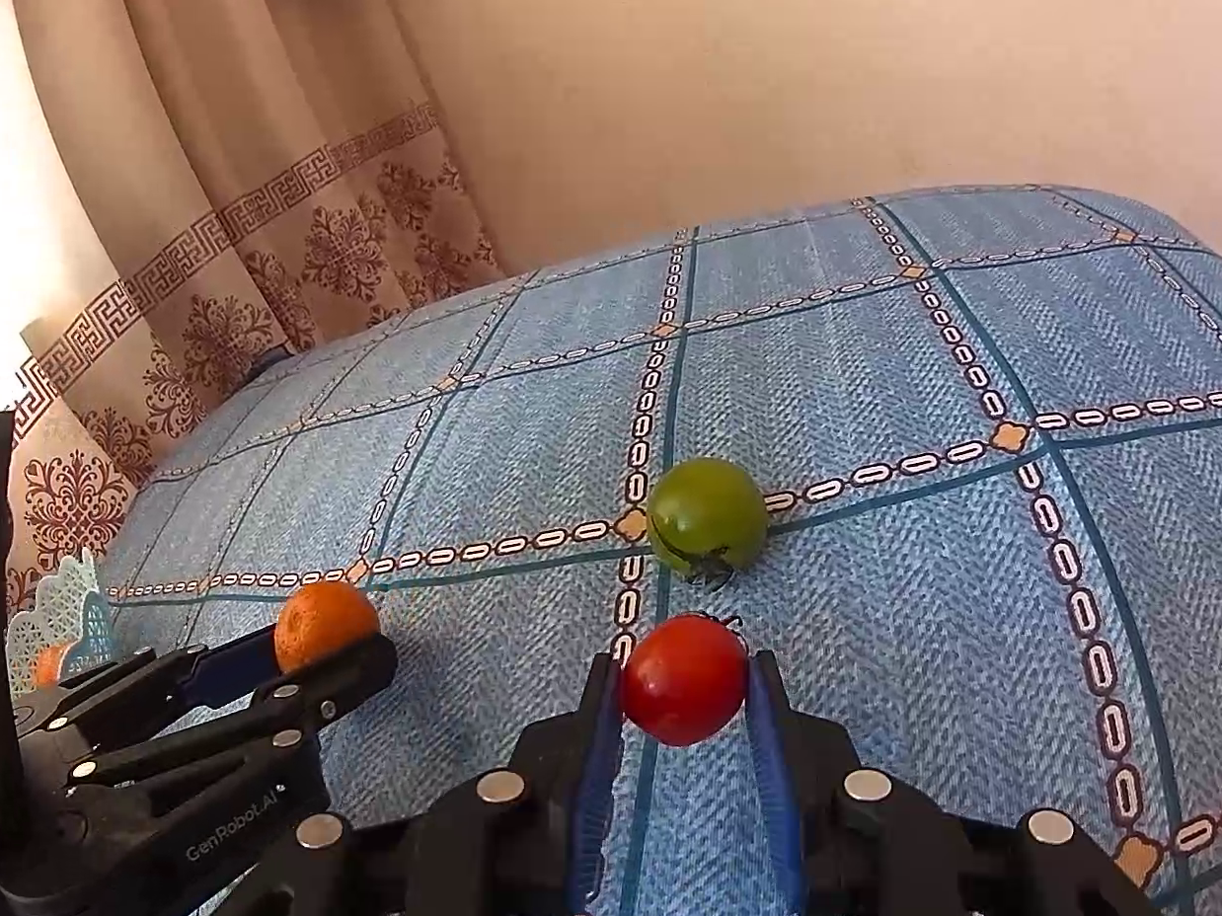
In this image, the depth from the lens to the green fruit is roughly 163 mm.
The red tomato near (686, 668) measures 23 mm across.
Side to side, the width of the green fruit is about 34 mm.
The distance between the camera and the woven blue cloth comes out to 135 mm.
